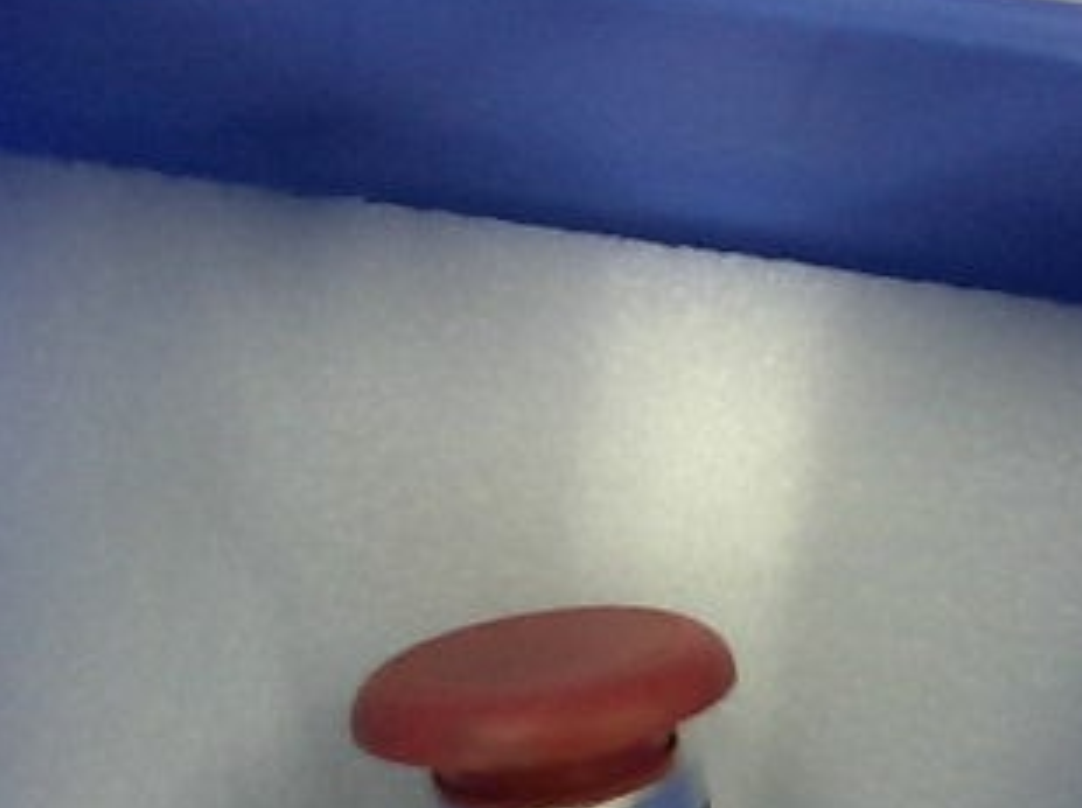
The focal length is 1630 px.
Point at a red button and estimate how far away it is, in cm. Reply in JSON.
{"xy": [558, 708], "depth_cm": 15.4}
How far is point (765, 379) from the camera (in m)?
0.18
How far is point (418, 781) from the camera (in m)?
0.19
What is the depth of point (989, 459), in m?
0.18
